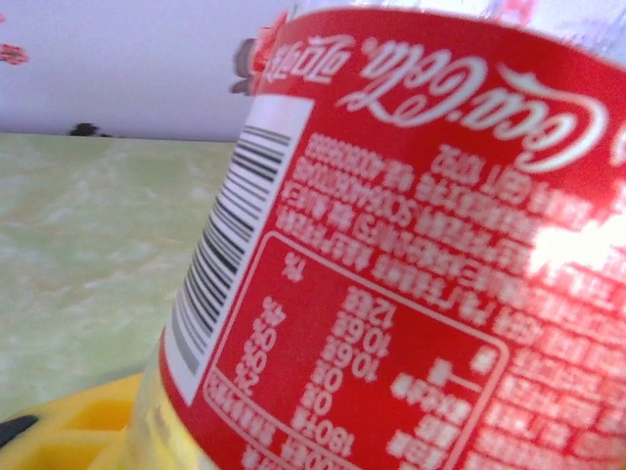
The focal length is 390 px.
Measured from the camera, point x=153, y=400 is 0.07 m away.
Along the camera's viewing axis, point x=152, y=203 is 0.41 m out.
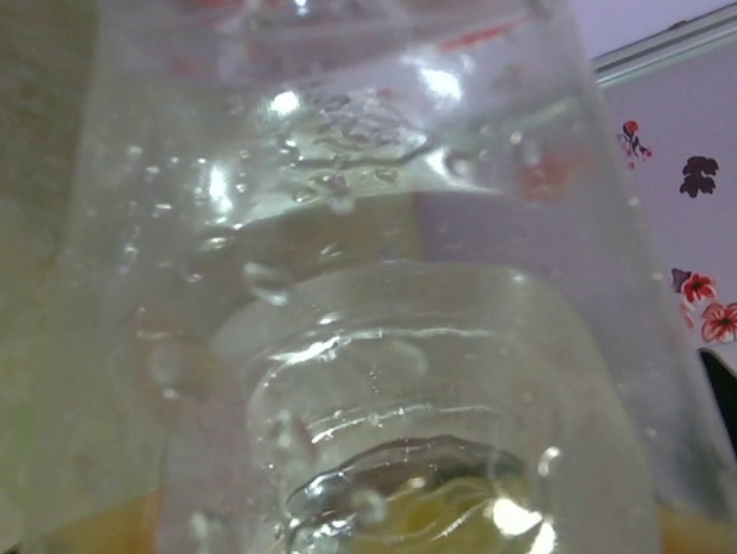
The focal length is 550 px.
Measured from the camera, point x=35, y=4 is 0.37 m away.
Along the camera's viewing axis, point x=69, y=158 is 0.36 m out.
